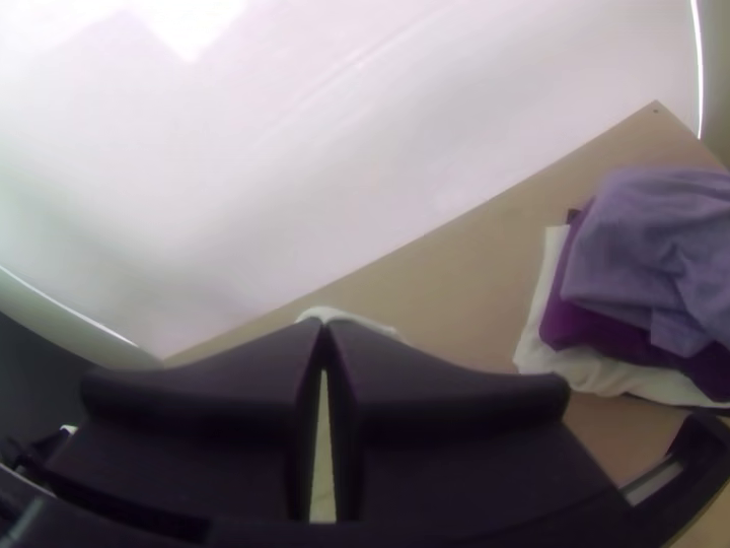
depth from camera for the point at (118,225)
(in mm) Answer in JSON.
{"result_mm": 593}
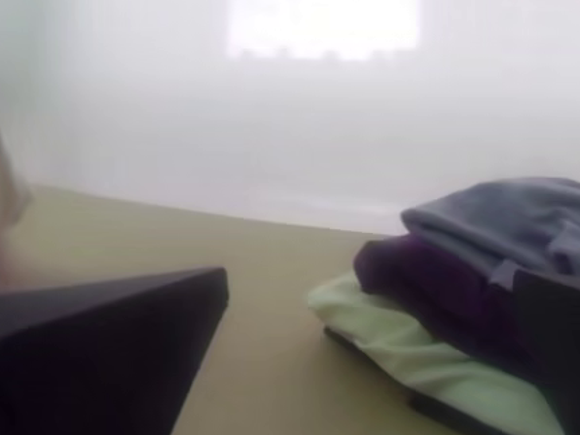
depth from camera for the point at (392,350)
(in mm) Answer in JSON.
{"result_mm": 270}
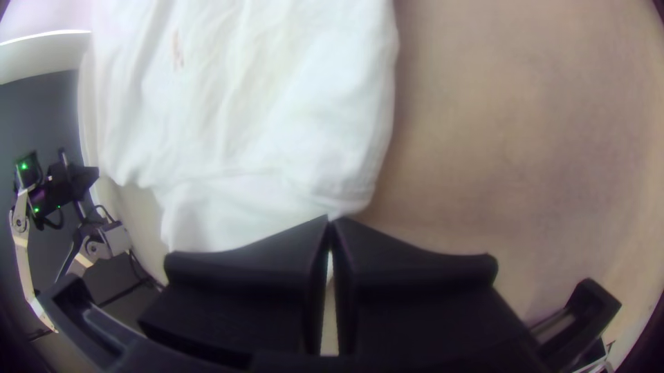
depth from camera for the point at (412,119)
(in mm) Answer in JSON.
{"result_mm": 100}
